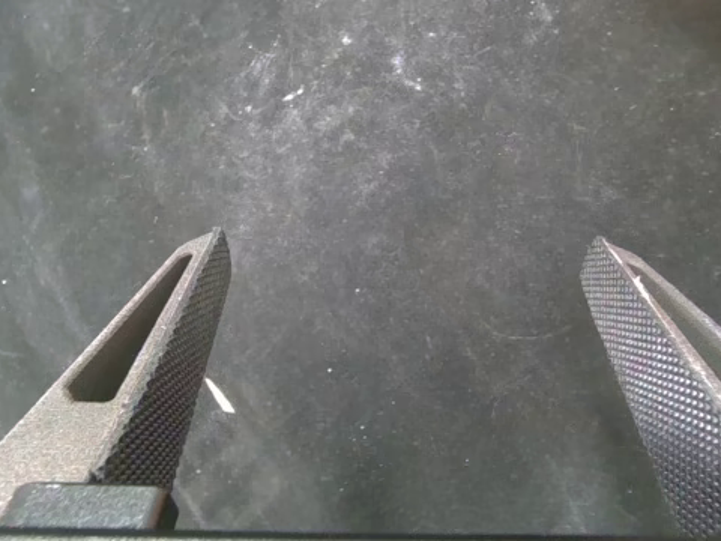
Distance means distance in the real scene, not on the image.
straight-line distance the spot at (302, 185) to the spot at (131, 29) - 16 centimeters
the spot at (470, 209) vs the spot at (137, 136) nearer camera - The spot at (470, 209)
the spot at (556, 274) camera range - 18 centimeters
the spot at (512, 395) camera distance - 18 centimeters
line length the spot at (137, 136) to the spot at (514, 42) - 20 centimeters
